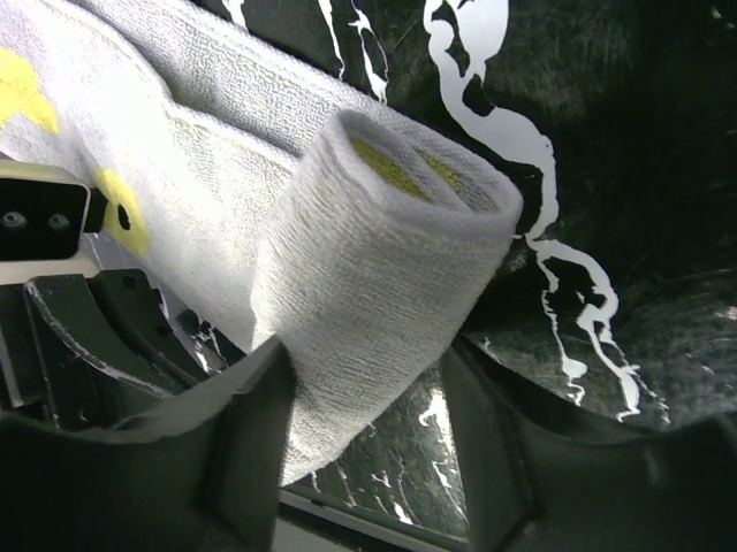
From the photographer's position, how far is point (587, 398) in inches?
5.37

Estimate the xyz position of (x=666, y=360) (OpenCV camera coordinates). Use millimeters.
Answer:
(78, 21, 118)

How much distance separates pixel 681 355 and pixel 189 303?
0.21 metres

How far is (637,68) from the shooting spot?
3.72 inches

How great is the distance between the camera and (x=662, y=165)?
3.92 inches

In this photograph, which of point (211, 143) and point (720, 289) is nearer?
point (720, 289)

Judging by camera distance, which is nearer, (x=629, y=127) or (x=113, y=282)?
(x=629, y=127)

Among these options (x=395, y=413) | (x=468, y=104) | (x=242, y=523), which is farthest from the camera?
(x=395, y=413)

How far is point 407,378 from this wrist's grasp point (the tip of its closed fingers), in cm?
2.3

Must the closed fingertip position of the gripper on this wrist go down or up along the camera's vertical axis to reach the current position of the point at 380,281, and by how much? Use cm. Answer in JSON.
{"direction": "up", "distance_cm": 1.9}

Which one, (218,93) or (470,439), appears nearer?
(470,439)

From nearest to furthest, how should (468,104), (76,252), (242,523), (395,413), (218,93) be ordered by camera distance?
(242,523) → (468,104) → (218,93) → (395,413) → (76,252)

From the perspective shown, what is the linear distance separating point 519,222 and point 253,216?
9.9cm

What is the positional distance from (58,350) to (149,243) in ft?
0.22

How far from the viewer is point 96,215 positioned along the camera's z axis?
0.23 m

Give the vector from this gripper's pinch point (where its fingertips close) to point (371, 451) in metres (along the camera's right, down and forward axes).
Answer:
(0.001, 0.062, 0.065)

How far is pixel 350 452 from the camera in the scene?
0.739 ft

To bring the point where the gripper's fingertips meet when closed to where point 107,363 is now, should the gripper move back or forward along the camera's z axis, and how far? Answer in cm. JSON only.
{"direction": "forward", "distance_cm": 2.9}

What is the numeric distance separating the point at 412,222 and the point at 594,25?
57 millimetres

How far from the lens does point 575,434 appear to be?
65 mm

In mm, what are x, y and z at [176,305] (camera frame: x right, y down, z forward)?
(-113, 14, 259)

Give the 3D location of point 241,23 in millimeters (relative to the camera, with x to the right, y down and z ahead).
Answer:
(-43, -84, 146)

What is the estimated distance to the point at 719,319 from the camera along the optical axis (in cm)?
10.7

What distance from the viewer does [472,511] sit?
10.8 centimetres

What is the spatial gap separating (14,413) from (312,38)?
18.1 centimetres

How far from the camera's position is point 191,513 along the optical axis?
0.07 m

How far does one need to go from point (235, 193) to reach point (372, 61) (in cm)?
7.5
